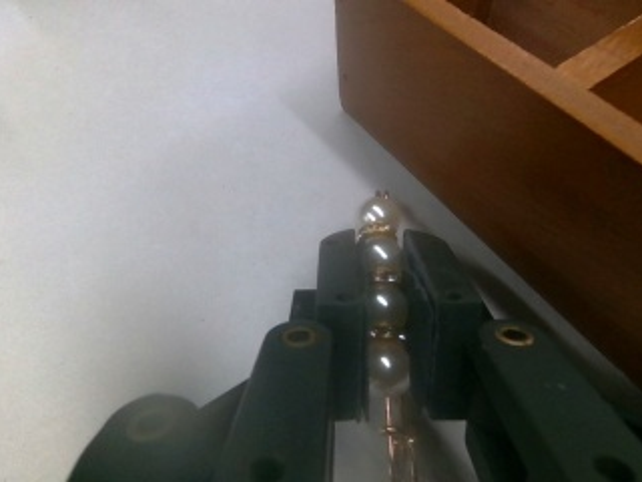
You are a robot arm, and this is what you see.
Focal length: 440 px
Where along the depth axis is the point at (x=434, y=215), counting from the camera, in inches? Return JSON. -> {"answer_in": 4.9}
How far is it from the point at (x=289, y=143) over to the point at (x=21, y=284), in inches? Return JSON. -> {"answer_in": 3.5}
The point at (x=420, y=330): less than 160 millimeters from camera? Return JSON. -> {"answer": true}
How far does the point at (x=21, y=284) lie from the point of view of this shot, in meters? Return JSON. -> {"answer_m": 0.125}
